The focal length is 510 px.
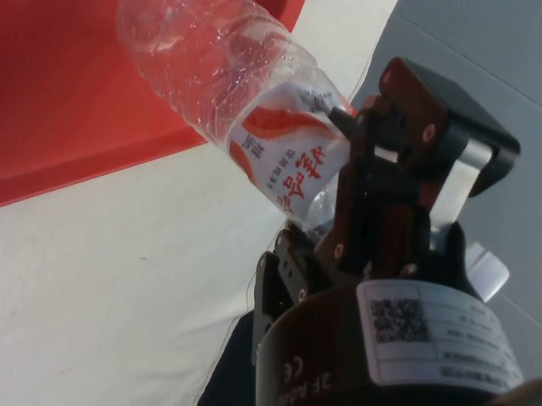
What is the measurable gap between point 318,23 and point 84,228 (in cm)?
25.8

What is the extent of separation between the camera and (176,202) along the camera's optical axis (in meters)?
0.474

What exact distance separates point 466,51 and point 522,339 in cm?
63.7

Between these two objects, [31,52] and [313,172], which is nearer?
[313,172]

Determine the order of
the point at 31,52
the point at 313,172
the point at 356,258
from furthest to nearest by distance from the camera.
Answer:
1. the point at 31,52
2. the point at 313,172
3. the point at 356,258

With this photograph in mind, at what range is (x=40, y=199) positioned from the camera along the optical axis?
34.6 centimetres

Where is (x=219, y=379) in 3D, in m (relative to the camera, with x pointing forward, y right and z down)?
(0.988, -0.101, 0.320)

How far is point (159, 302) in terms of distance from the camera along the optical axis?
0.590m

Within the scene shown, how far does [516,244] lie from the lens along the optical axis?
1079mm

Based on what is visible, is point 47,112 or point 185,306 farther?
point 185,306

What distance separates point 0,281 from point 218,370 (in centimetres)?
64.7

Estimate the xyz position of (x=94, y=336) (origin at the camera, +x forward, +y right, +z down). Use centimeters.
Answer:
(53.3, -18.3, 12.8)

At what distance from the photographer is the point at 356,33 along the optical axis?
1.656 feet

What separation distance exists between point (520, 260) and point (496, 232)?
0.075 metres

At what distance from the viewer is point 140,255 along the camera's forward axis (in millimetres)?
489

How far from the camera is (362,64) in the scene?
1.839 ft

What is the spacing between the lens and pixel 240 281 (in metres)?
0.742

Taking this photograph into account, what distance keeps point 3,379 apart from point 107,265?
0.456 feet

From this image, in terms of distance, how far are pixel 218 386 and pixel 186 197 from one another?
2.067 feet

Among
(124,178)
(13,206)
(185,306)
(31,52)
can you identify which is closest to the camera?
(31,52)

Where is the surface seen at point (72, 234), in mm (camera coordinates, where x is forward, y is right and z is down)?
(396, -153, 17)

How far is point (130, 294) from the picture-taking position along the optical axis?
529 mm

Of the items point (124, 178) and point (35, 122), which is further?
point (124, 178)
